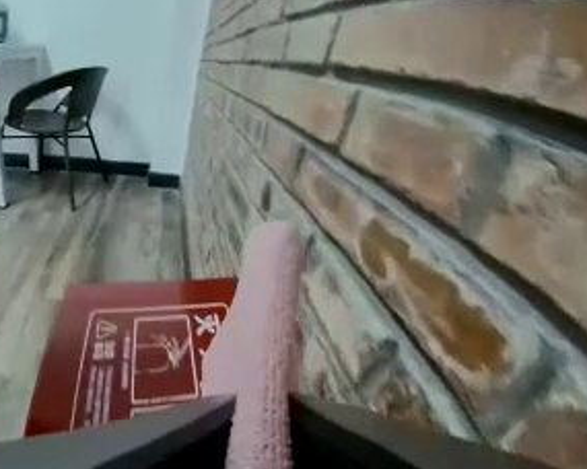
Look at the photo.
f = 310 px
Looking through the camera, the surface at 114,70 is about 58 inches away.
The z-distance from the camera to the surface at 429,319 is 6 inches.
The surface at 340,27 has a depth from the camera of 9 inches.
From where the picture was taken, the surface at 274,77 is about 15 inches away.
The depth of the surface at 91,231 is 48 inches.
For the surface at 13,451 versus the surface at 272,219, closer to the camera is the surface at 13,451.
